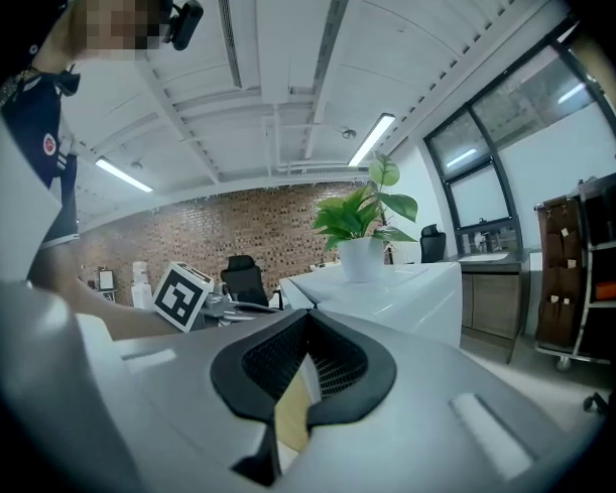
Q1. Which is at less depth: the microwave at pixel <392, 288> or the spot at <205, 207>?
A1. The microwave at pixel <392, 288>.

